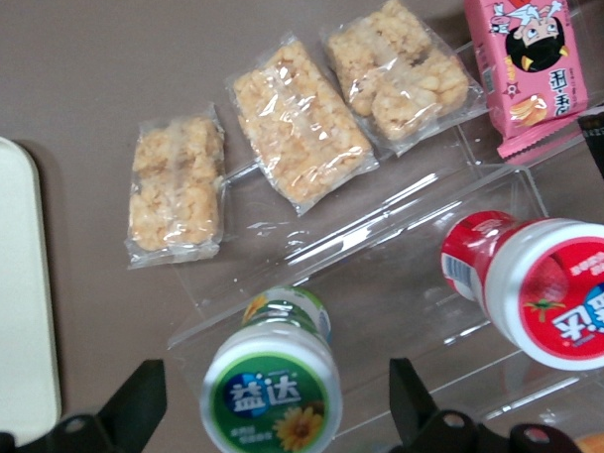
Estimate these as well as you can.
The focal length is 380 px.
(1) What is the distance between the camera and pixel 294,364? Answer in a sentence.
Solution: From the look of it, pixel 294,364 is 14.1 cm from the camera.
(2) what is distance of pixel 464,231 to the camera
Answer in a sentence.
Solution: The distance from the camera to pixel 464,231 is 19.7 cm.
(3) Is the distance from the camera to pixel 578,111 greater than the distance to pixel 163,138? (Y/N)
Solution: N.
(4) What's the camera's distance to pixel 443,283? Answer in a sentence.
Solution: Pixel 443,283 appears at a camera distance of 30.4 cm.
(5) When you look at this picture and think about how far things are from the camera, which would you say is nearer, pixel 481,43 or pixel 229,77? Answer in a sentence.
Solution: Looking at pixel 481,43 and pixel 229,77, what sits nearer the lens is pixel 481,43.
(6) Give an estimate of the distance between pixel 229,77 and pixel 294,364. Answer in a sentence.
Solution: Pixel 294,364 lies at a distance from pixel 229,77 of about 23.4 cm.
